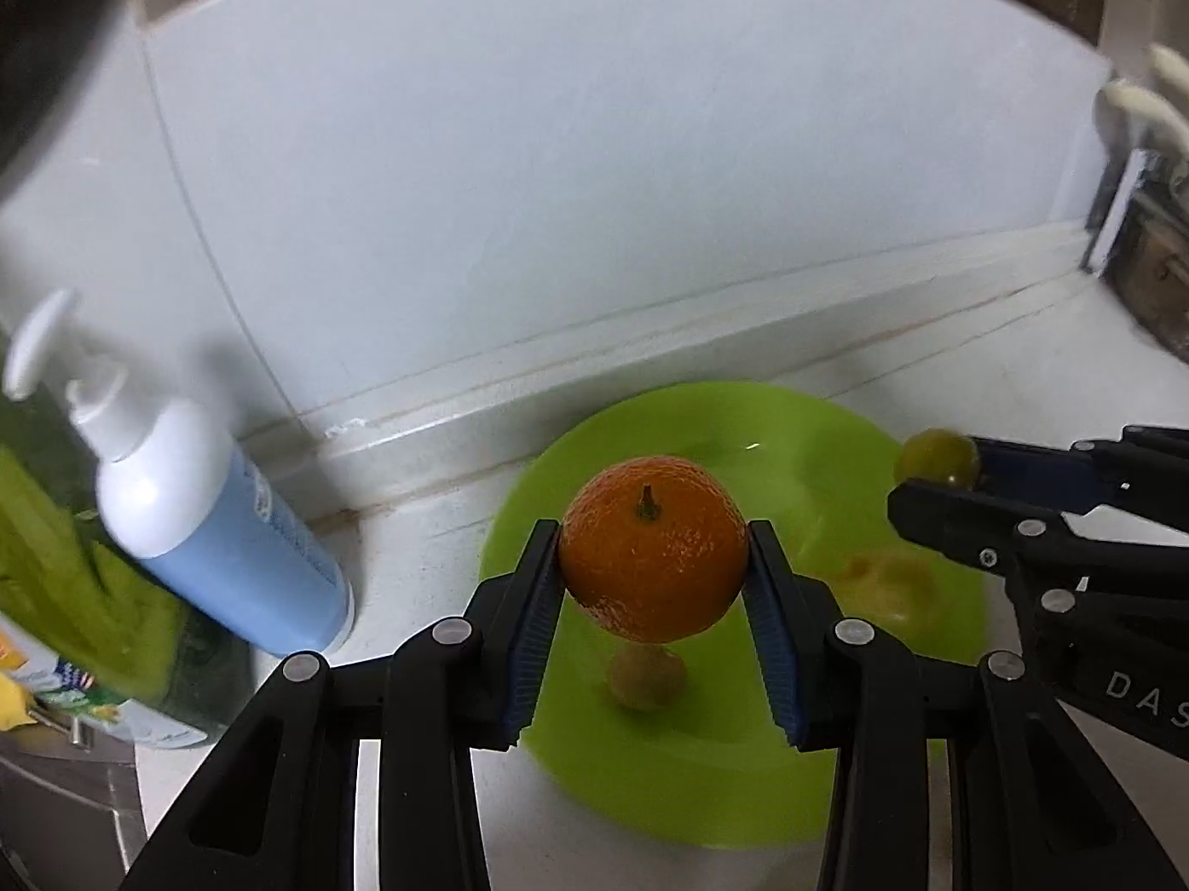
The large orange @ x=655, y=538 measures 37 mm across.
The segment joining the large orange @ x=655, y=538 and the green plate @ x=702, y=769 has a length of 128 mm.
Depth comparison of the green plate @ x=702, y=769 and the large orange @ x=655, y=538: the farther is the green plate.
